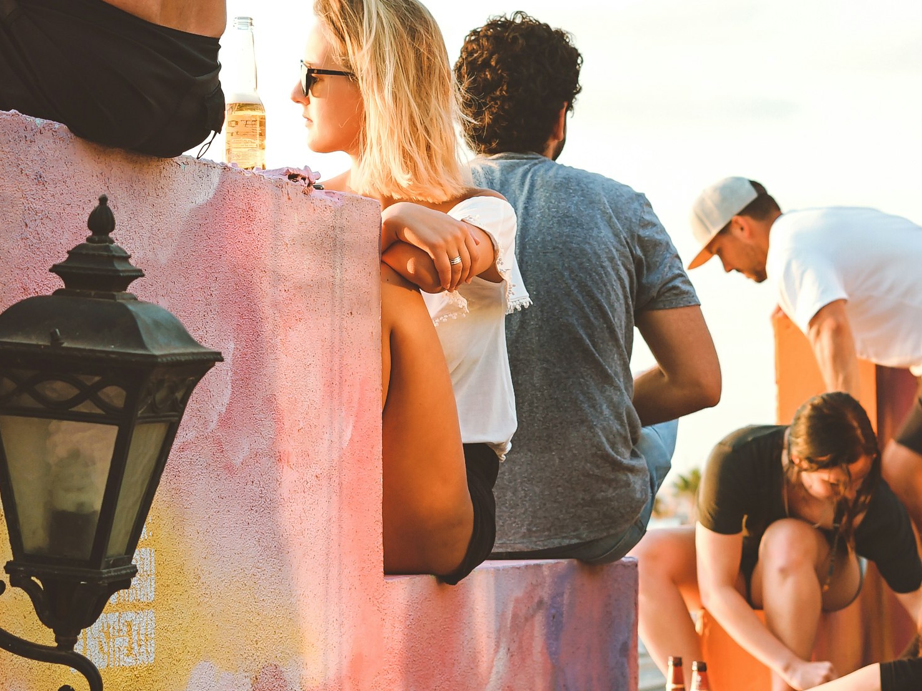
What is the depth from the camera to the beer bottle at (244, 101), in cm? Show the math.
Opposite edges: (242, 16), (245, 168)
Physical size across the line of sight ≈ 21.8 cm
Size in pixels = √((245 − 242)² + (168 − 16)²) = 152 px
Focal length ≈ 2190 px
Distance = focal length × physical size / size in pixels = 2190 × 21.8 / 152 = 314.1 cm
